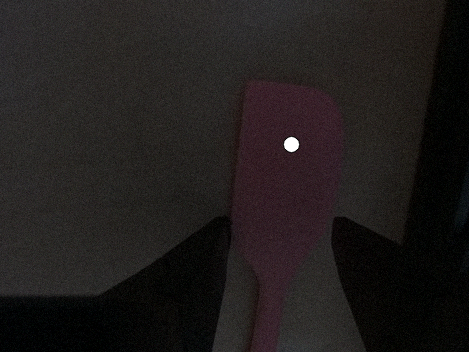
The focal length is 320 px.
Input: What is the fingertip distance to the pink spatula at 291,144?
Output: 30 mm.
